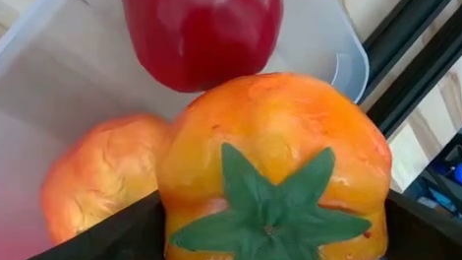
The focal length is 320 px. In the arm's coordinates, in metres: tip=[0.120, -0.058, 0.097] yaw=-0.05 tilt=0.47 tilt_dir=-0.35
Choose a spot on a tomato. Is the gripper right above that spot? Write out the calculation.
Tomato: at (273, 162)
Going straight down, the gripper lands at: (274, 203)
Error right in the picture: about -0.011 m
Error up in the picture: about 0.027 m
Picture right, in the arm's axes = (cos(yaw), sin(yaw)) = (cos(-0.05), sin(-0.05)) = (0.999, -0.050)
Picture up, in the arm's axes = (-sin(yaw), cos(yaw)) = (0.050, 0.999)
Move = error right * picture right + error up * picture up = -0.011 * (0.999, -0.050) + 0.027 * (0.050, 0.999) = (-0.010, 0.028) m
Goal = tip + move = (0.120, -0.058) + (-0.010, 0.028) = (0.110, -0.030) m
Distance to move = sqrt((-0.010)^2 + 0.028^2) = 0.030 m
Lined up (within 0.02 m)? 0.030 >= 0.02, so no
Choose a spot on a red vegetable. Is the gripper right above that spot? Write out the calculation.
Red vegetable: at (203, 14)
Going straight down, the gripper lands at: (274, 203)
Error right in the picture: about -0.008 m
Error up in the picture: about 0.057 m
Picture right, in the arm's axes = (cos(yaw), sin(yaw)) = (cos(-0.05), sin(-0.05)) = (0.999, -0.050)
Picture up, in the arm's axes = (-sin(yaw), cos(yaw)) = (0.050, 0.999)
Move = error right * picture right + error up * picture up = -0.008 * (0.999, -0.050) + 0.057 * (0.050, 0.999) = (-0.005, 0.057) m
Goal = tip + move = (0.120, -0.058) + (-0.005, 0.057) = (0.115, -0.001) m
Distance to move = sqrt((-0.005)^2 + 0.057^2) = 0.057 m
Lined up (within 0.02 m)? 0.057 >= 0.02, so no
